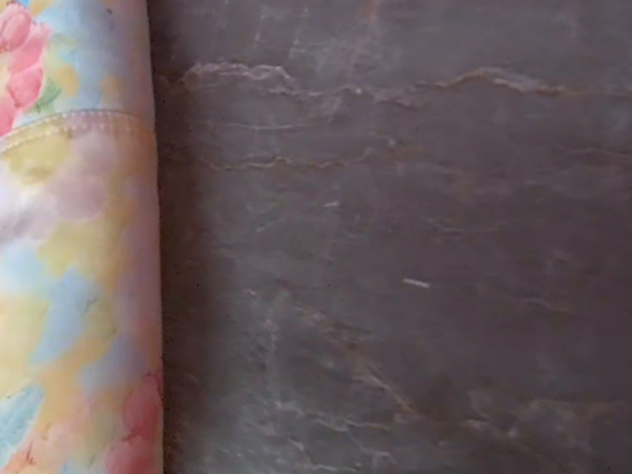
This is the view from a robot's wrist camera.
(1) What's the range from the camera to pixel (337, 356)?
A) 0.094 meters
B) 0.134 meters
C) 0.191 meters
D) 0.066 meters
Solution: C
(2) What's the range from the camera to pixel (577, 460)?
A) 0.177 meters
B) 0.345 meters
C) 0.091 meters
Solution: A
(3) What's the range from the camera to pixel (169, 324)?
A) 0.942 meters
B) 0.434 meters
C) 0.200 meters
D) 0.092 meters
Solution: C
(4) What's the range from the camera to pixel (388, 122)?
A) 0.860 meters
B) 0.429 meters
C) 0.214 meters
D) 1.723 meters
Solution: C
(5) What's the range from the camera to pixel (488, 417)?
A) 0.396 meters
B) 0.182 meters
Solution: B
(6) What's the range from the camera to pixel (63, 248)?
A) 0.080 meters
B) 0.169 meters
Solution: B
